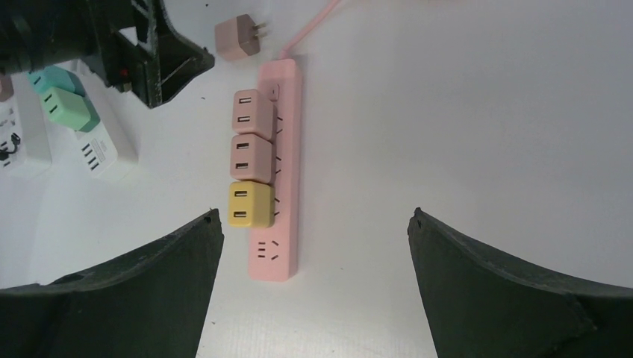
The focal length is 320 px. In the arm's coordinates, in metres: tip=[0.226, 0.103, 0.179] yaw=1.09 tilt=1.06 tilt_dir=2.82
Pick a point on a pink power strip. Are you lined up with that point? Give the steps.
Pink power strip: pixel (280, 82)
Going straight down, the gripper lands at: (366, 221)
Offset right in the image ≈ -0.085 m
Offset up in the image ≈ 0.146 m
Image right, in the arm's axes = (cos(yaw), sin(yaw)) = (cos(1.09), sin(1.09)) = (0.462, 0.887)
Image up, in the arm's axes = (-sin(yaw), cos(yaw)) = (-0.887, 0.462)
Move = offset right * image right + offset up * image up = -0.085 * (0.462, 0.887) + 0.146 * (-0.887, 0.462) = (-0.169, -0.008) m
New position = tip + move = (0.226, 0.103) + (-0.169, -0.008) = (0.057, 0.095) m
Distance to move = sqrt((-0.169)^2 + (-0.008)^2) = 0.169 m
Lined up (within 0.02 m)? 0.169 >= 0.02, so no
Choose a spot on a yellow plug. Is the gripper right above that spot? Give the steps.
Yellow plug: pixel (251, 199)
Going straight down, the gripper lands at: (366, 221)
Offset right in the image ≈ -0.088 m
Offset up in the image ≈ 0.018 m
Image right, in the arm's axes = (cos(yaw), sin(yaw)) = (cos(1.09), sin(1.09)) = (0.462, 0.887)
Image up, in the arm's axes = (-sin(yaw), cos(yaw)) = (-0.887, 0.462)
Move = offset right * image right + offset up * image up = -0.088 * (0.462, 0.887) + 0.018 * (-0.887, 0.462) = (-0.057, -0.070) m
New position = tip + move = (0.226, 0.103) + (-0.057, -0.070) = (0.169, 0.033) m
Distance to move = sqrt((-0.057)^2 + (-0.070)^2) = 0.090 m
Lined up (within 0.02 m)? 0.090 >= 0.02, so no
